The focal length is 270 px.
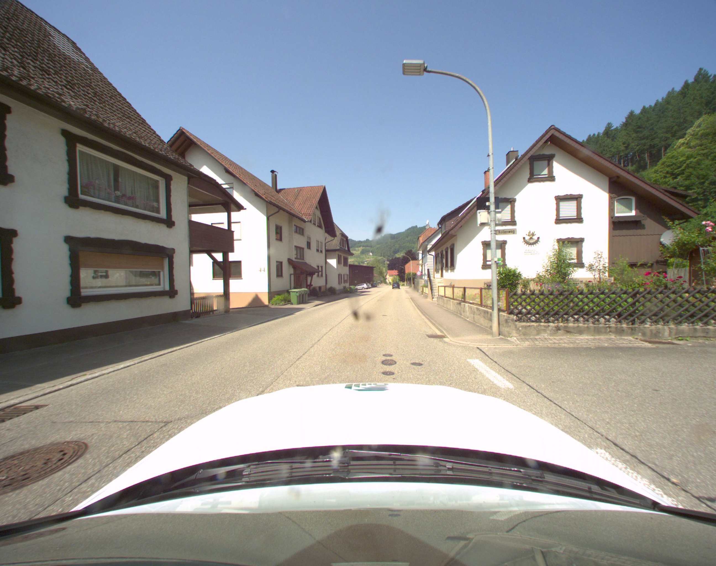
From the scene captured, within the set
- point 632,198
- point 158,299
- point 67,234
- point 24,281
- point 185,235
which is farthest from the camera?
point 632,198

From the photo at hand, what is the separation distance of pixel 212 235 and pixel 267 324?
191 inches

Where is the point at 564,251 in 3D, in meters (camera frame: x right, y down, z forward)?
(10.31, -1.53, 13.73)

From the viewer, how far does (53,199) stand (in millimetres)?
6598

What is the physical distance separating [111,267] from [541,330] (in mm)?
12145

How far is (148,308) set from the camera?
8987 mm

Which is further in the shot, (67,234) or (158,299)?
(158,299)

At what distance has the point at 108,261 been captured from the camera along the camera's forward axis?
26.0 ft

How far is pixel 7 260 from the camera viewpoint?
19.0ft

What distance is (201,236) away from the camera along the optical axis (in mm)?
11430

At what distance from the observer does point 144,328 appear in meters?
8.77

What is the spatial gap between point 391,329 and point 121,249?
875 cm

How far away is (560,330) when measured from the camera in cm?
654

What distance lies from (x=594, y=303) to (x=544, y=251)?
10.9 meters

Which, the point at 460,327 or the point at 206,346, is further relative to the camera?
the point at 460,327

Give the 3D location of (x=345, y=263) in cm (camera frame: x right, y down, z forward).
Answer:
(-300, -299, 4582)

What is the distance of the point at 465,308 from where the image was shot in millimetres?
10793

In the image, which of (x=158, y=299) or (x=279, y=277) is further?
(x=279, y=277)

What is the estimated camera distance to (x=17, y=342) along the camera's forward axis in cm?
593

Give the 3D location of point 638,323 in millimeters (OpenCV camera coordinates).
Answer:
(6321, 957, 6143)

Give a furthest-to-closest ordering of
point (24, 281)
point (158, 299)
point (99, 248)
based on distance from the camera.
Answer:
point (158, 299) → point (99, 248) → point (24, 281)

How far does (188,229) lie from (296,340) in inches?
280

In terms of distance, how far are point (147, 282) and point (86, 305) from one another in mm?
2146
